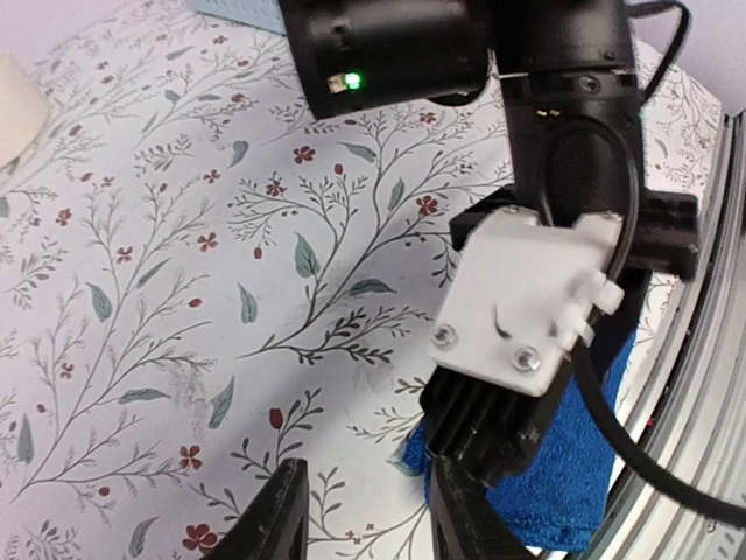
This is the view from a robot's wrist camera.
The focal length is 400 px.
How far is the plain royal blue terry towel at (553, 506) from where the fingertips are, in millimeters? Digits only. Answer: 106
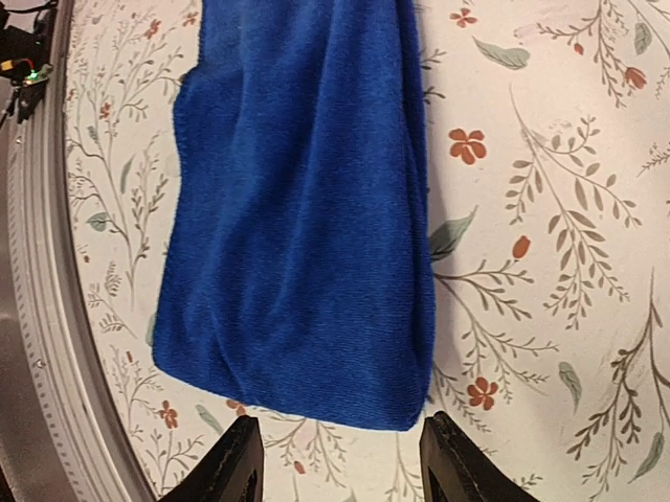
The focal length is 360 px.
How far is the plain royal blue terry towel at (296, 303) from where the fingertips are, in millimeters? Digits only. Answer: 67
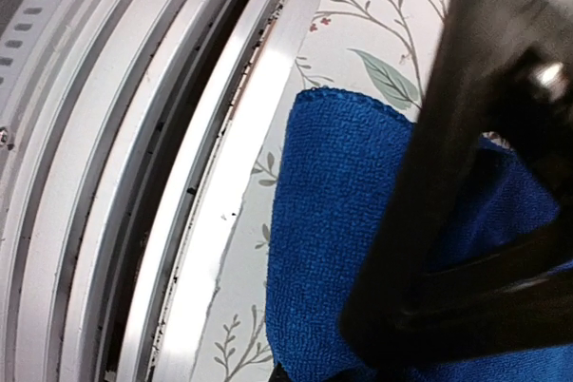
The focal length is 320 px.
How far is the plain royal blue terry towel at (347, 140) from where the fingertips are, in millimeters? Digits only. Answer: 72
